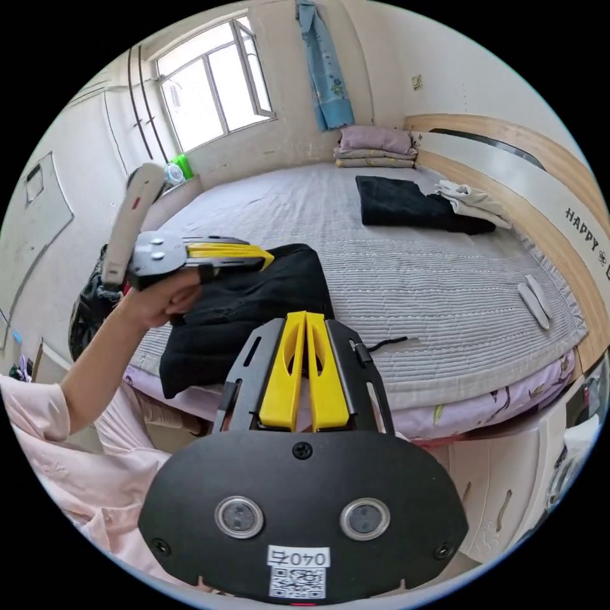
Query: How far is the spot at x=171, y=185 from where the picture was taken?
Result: 168.7 cm.
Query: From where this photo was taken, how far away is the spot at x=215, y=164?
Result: 191.5 cm.
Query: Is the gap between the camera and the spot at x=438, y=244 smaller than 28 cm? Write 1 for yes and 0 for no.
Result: 0
